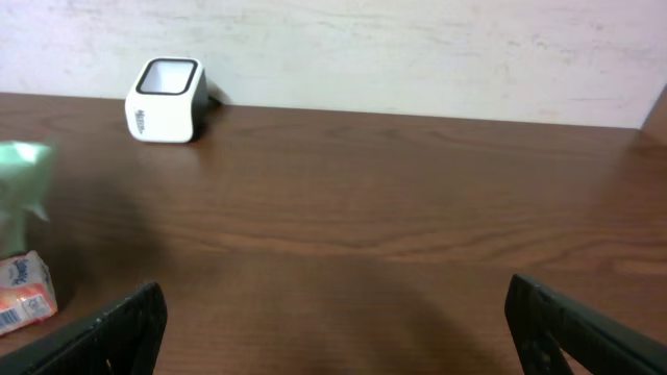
**Question:** Planning a pinch grasp on the white scanner seen at (166,100): how wide is it?
**Answer:** 110mm

**Question:** I'd like to know which is nearer the camera: the small orange packet seen at (22,292) or the white scanner seen at (166,100).
**Answer:** the small orange packet

